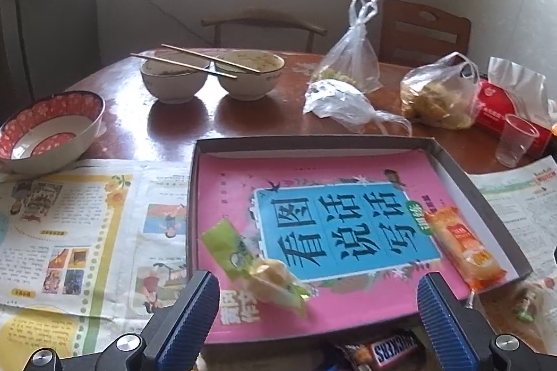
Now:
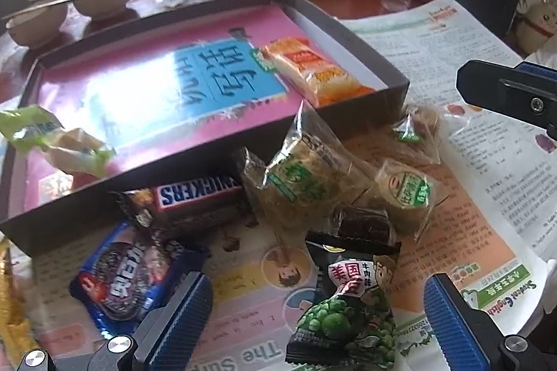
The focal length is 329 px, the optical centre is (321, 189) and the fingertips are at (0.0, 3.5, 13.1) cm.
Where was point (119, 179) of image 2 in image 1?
[338, 332]
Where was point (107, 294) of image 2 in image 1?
out of view
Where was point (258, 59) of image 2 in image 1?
[415, 215]
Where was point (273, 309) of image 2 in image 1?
out of view
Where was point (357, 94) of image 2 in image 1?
[499, 279]
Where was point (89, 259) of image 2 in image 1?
out of view
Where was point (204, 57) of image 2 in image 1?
[368, 200]
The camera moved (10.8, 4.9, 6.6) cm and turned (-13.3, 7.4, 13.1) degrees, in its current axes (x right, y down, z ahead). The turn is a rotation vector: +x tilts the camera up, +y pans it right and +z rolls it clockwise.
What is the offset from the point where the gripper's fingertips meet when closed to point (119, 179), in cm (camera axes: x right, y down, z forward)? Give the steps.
Same point in image 1: (338, 332)
Lens distortion: too large to triangulate
Depth: about 15.3 cm
Right of the camera: about -10.9 cm
Down from the camera: about -0.6 cm
From the fingertips = (right, down, depth) - fingertips = (-10.9, -0.6, 15.3) - (0.0, 3.5, 13.1) = (-10.9, -4.1, 2.2) cm
Between the fingers? no
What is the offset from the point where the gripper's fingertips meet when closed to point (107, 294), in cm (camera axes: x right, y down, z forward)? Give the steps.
Same point in image 1: out of view, so can't triangulate
Depth: about 12.9 cm
Right of the camera: about -10.4 cm
Down from the camera: about 5.1 cm
From the fingertips = (right, down, depth) - fingertips = (-10.4, 5.1, 12.9) - (0.0, 3.5, 13.1) = (-10.4, 1.6, -0.2) cm
Between the fingers? no
